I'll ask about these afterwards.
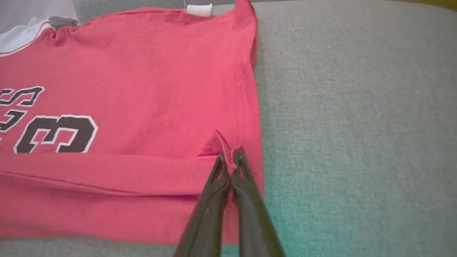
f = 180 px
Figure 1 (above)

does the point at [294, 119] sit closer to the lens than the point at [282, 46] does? yes
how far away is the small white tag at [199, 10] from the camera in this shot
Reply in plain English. 19.1 centimetres, roughly.
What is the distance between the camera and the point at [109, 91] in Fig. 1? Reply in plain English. About 15.9 centimetres from the camera.
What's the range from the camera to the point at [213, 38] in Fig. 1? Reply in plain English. Somewhere near 17.8 centimetres.
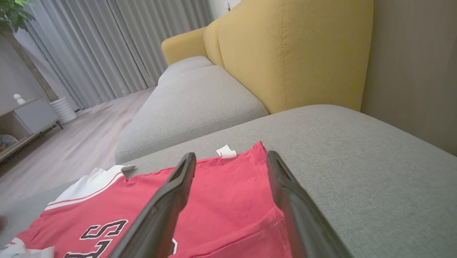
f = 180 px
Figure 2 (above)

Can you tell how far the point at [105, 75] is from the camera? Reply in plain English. I'd estimate 302.6 centimetres.
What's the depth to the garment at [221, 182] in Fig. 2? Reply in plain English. Looks like 26.4 centimetres.
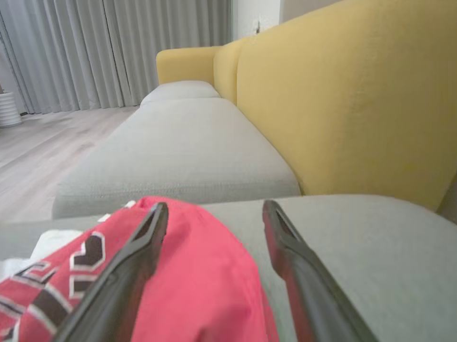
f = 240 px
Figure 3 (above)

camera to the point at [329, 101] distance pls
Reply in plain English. The camera is 46.5 centimetres from the point at [329, 101].
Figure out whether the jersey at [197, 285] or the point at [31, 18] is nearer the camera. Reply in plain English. The jersey at [197, 285] is the nearer one.
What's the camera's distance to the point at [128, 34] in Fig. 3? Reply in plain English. It's roughly 292.1 centimetres from the lens.
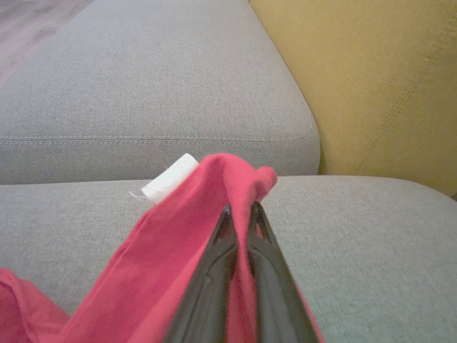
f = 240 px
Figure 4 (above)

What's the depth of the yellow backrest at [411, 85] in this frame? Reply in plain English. The depth is 28.7 centimetres.
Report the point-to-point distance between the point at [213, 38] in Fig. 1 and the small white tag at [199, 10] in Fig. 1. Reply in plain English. About 4.6 centimetres, straight-line.
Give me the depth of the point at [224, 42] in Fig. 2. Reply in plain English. 112.9 centimetres, roughly.
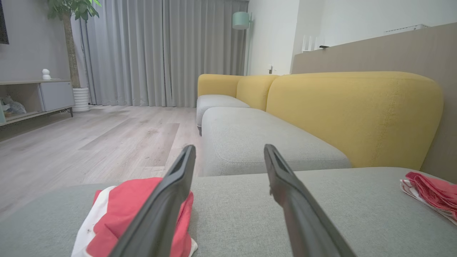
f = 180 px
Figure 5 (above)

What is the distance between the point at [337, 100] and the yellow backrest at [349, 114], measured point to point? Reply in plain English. I get 10.3 centimetres.
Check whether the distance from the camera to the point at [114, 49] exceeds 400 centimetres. no
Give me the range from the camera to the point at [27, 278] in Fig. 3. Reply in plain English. The camera is 16.8 centimetres from the point at [27, 278] in Fig. 3.
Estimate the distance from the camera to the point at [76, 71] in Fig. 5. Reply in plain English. I'd estimate 239.7 centimetres.
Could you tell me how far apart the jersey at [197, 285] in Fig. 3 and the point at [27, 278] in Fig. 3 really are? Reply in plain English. That's roughly 13.8 centimetres.
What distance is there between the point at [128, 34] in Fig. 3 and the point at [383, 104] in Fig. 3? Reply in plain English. Around 331.7 centimetres, point to point.
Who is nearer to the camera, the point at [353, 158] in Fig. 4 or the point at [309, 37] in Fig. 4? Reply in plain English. The closer one is the point at [353, 158] in Fig. 4.
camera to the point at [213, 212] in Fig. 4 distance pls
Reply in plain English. Roughly 10.4 centimetres from the viewpoint.
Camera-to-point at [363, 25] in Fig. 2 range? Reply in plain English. Its depth is about 45.4 centimetres.
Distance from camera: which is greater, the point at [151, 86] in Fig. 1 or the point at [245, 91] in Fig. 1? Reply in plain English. The point at [151, 86] in Fig. 1, I'd say.
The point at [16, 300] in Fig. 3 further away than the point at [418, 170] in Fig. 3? no
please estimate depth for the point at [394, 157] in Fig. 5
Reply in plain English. Around 64.3 centimetres.
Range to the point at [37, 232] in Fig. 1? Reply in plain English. That's 12.4 centimetres.
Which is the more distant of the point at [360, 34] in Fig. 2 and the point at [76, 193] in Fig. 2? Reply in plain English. The point at [360, 34] in Fig. 2 is further.
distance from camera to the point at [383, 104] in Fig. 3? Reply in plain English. The point at [383, 104] in Fig. 3 sits about 41.6 centimetres away.
